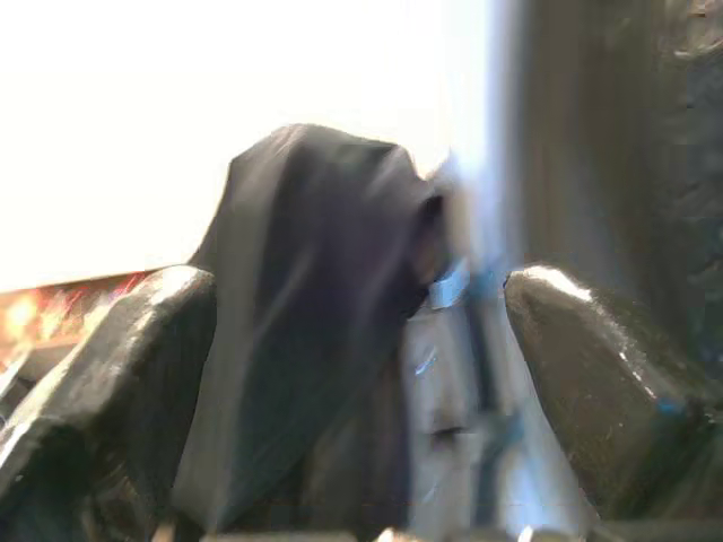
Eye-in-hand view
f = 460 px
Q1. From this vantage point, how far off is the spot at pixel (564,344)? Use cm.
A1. Roughly 7.8 centimetres

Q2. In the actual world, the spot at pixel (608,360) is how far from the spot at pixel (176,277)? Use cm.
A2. Roughly 7.3 centimetres

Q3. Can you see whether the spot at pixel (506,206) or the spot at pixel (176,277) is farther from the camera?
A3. The spot at pixel (506,206)

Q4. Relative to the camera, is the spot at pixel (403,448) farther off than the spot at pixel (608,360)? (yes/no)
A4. Yes

